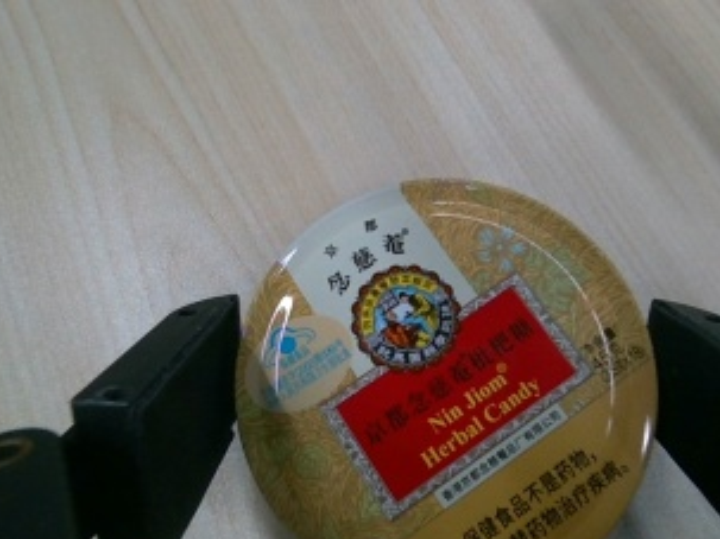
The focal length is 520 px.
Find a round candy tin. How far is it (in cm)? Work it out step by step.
Pixel: (447, 385)
Endpoints: (238, 373), (654, 373)
Span in the image = 654 - 238 = 416 px
True span ≈ 5.9 cm
Depth = focal length × true span / span in the image = 520 × 5.9 / 416 = 7.4 cm
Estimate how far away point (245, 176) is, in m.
0.12
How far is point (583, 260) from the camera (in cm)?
7.5
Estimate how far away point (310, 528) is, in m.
0.07
